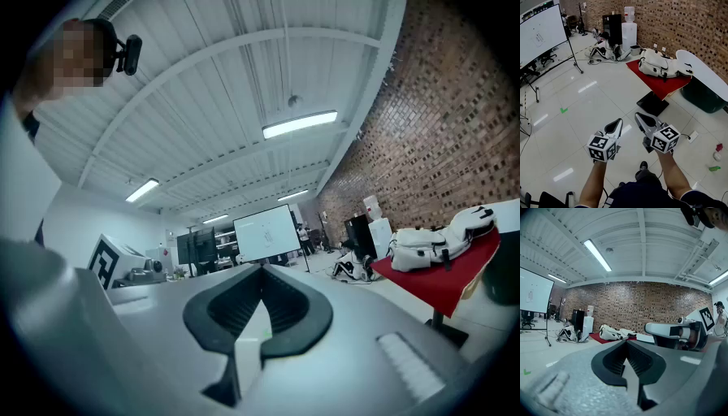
Operator: Is point <243, 139> less than 4.2 m away from where the picture was taken?
Robot: yes
Operator: depth of point <339, 117>
Use m. No need to be exact.
Robot: 1.9 m
Operator: If I'm looking through this camera, how far away is point <210, 104>, in m? No need to be exact.
Robot: 1.3 m
Operator: depth of point <254, 160>
Use m. No need to be exact.
Robot: 2.7 m
Operator: How far does the camera sit from point <337, 108>, in m? No need to be exact.
Robot: 1.7 m
Operator: Next: point <277, 210> or point <180, 103>, which is closer to the camera?
Robot: point <180, 103>
